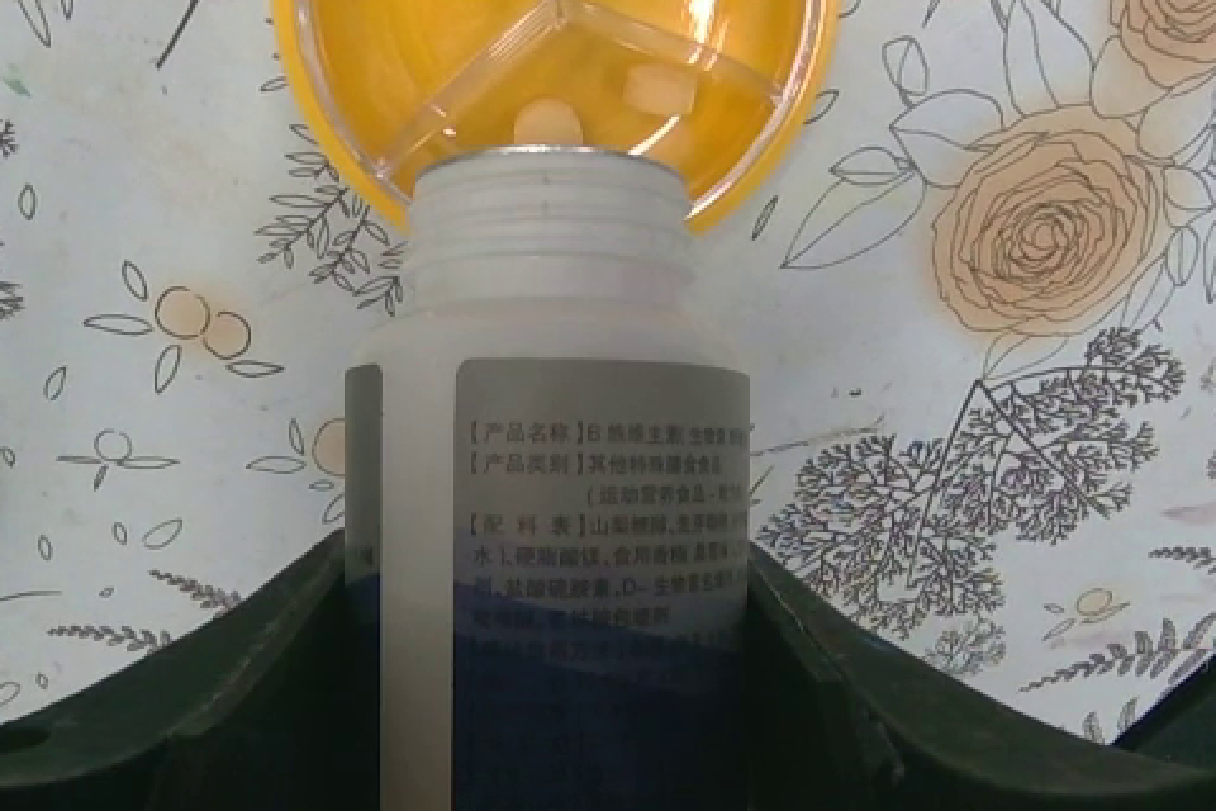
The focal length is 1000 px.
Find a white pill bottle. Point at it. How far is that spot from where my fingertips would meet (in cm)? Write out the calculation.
Where the fingertips would meet: at (548, 557), depth ≈ 14.9 cm
White pill bottle: at (553, 498), depth ≈ 10.2 cm
Forward = object depth - fingertip depth = 10.2 - 14.9 = -4.7 cm
Right of the fingertips ≈ 0.1 cm
Down from the fingertips ≈ -1.2 cm
Total distance = √(forward² + right² + down²) = √((-4.7)² + 0.1² + (-1.2)²) = 4.9 cm
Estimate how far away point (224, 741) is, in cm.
8.2
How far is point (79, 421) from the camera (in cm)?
17.7
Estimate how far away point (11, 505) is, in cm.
18.6
